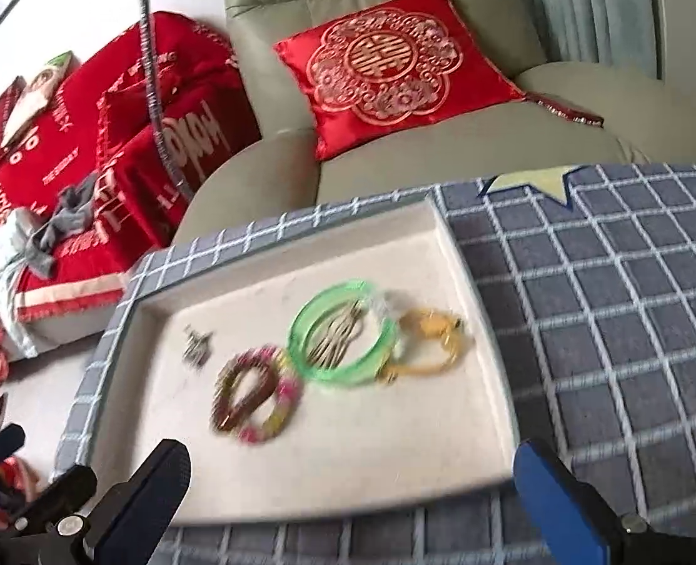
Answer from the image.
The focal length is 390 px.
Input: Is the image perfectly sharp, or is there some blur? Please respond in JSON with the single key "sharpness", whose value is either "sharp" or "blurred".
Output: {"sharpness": "blurred"}
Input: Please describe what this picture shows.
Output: A shallow tray holding several bracelets and small trinkets rests on a checked cloth, with a cushioned armchair and a seat draped in patterned fabric behind it.
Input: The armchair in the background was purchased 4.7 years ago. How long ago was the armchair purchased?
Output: 4.7 years ago
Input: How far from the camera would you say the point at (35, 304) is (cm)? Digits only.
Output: 101.9
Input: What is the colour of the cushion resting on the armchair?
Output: Red with gold decoration
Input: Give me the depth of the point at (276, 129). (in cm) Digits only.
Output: 95.3
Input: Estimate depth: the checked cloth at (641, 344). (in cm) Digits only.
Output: 18.1
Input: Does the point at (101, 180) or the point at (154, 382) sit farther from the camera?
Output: point at (101, 180)
